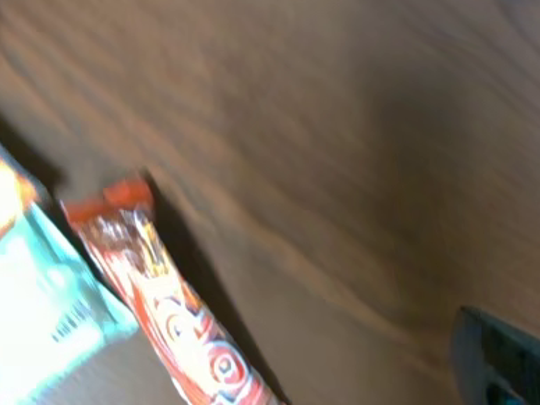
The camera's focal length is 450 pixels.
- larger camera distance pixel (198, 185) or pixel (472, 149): pixel (472, 149)
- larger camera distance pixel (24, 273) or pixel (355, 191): pixel (355, 191)
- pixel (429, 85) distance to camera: 32.4 centimetres
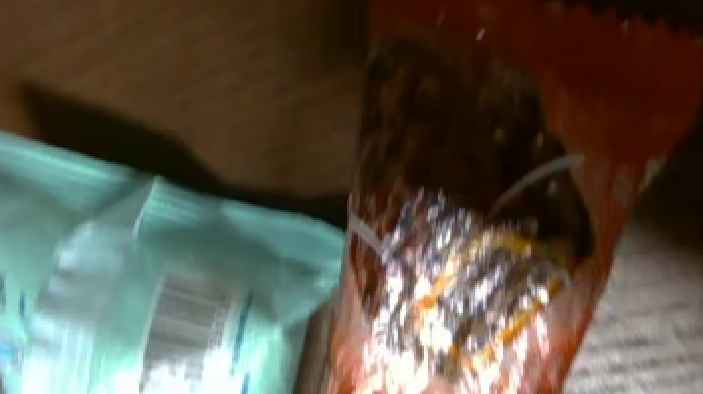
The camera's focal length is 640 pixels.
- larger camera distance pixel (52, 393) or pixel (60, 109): pixel (60, 109)
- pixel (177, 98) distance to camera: 13.5 centimetres
